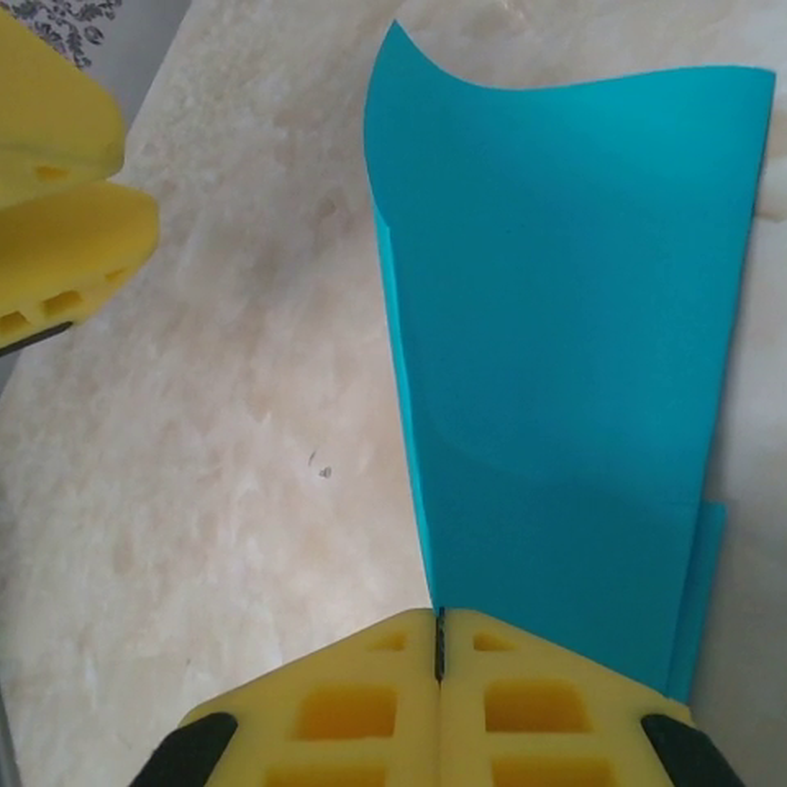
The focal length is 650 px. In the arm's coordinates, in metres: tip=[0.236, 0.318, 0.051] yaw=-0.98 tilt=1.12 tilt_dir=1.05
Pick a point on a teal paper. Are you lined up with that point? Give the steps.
Teal paper: at (564, 225)
Spot straight below the gripper: (592, 664)
Error right in the image ~ 0.013 m (measured parallel to the ground, though from here the point appears left of the landing spot)
Error up in the image ~ 0.093 m
Image right, in the arm's axes = (cos(yaw), sin(yaw)) = (cos(-0.98), sin(-0.98)) = (0.557, -0.830)
Image up, in the arm's axes = (-sin(yaw), cos(yaw)) = (0.830, 0.557)
Move = error right * image right + error up * image up = 0.013 * (0.557, -0.830) + 0.093 * (0.830, 0.557) = (0.084, 0.041) m
Target = tip + move = (0.236, 0.318) + (0.084, 0.041) = (0.320, 0.359) m
Length of the move = sqrt(0.084**2 + 0.041**2) = 0.093 m
Lined up (within 0.02 m)? 0.093 >= 0.02, so no
